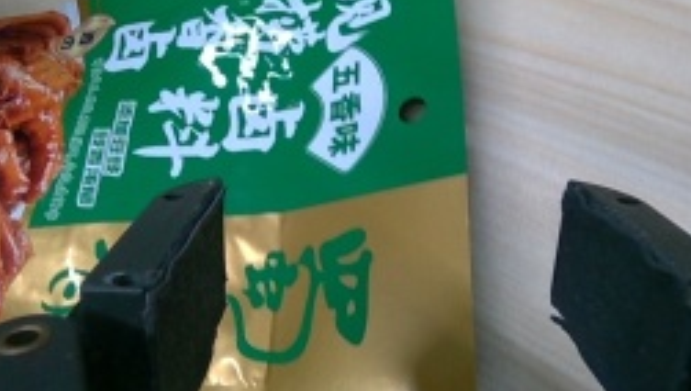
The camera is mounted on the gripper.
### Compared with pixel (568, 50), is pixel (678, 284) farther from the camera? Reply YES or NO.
NO

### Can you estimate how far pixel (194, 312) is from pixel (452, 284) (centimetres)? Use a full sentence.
Measured point to point, pixel (452, 284) and pixel (194, 312) are 6.9 cm apart.

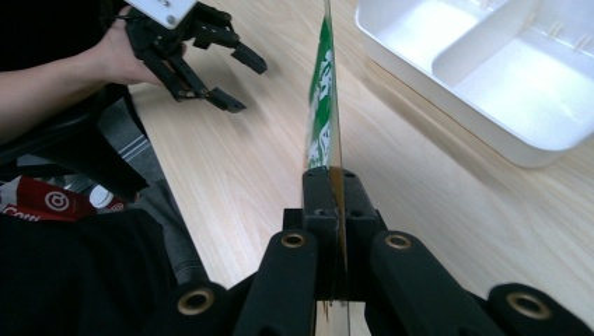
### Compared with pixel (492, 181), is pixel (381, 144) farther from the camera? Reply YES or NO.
YES

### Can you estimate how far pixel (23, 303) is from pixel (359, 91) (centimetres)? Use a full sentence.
Measured point to point, pixel (359, 91) and pixel (23, 303) are 39.9 cm apart.

